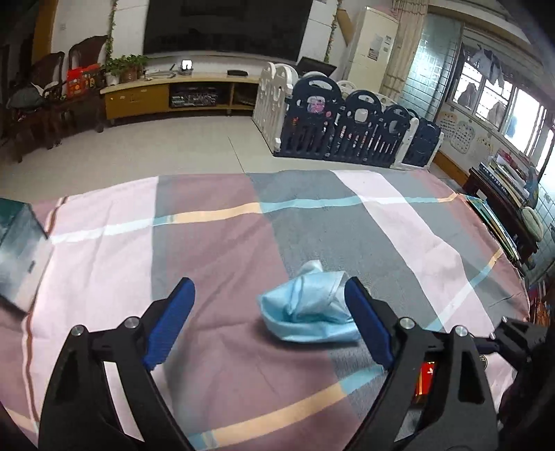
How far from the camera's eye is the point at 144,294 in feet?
0.454

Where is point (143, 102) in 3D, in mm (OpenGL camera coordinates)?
(-1092, 1048, -1394)

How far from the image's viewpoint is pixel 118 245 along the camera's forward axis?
162mm

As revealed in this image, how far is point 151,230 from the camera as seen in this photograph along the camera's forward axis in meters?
0.184

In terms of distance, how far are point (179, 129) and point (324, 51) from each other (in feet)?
6.382

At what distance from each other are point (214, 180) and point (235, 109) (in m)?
1.978

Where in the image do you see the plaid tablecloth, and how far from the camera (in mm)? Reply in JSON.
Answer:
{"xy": [215, 250], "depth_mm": 183}

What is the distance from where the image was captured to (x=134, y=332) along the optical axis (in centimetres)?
6.0

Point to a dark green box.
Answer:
(17,250)

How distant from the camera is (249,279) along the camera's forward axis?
0.169 metres

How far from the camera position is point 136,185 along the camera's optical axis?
8.87 inches

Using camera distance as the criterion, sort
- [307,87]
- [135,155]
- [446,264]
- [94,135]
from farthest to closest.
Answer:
[94,135]
[135,155]
[307,87]
[446,264]

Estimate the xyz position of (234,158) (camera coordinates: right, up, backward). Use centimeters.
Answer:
(-21.4, 40.4, -128.3)

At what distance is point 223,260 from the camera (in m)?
0.178

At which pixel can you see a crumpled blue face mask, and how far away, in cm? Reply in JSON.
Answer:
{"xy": [309, 309], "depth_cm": 11.9}

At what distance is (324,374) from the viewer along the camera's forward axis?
120 mm

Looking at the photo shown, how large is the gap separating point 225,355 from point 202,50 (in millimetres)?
2376

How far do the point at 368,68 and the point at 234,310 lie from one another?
8.817ft

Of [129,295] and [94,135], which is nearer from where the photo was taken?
[129,295]

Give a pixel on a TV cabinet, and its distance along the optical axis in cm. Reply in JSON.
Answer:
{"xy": [180, 94], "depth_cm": 152.6}
